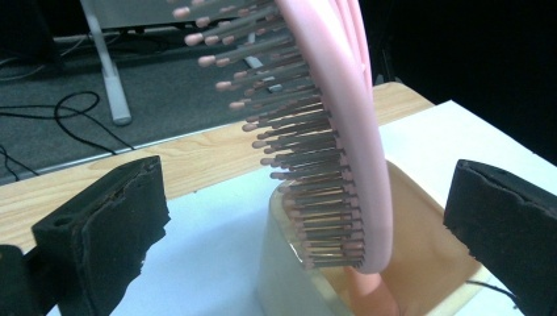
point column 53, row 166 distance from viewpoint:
1043 mm
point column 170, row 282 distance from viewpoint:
206 mm
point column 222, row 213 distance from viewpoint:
250 mm
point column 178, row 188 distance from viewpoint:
284 mm
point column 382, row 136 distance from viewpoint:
359 mm
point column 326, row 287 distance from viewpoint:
106 mm
